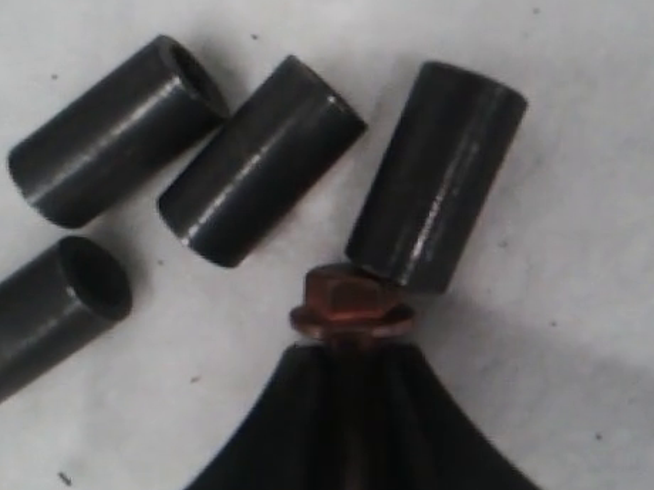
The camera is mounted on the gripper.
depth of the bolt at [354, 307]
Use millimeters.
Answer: The depth is 106 mm.
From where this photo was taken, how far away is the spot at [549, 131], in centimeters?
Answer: Around 11.6 cm.
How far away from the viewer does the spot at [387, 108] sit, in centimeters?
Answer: Its depth is about 12.0 cm.
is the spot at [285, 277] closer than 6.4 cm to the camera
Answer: Nope.
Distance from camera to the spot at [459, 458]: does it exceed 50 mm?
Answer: Yep.
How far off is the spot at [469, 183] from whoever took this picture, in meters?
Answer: About 0.102 m from the camera.
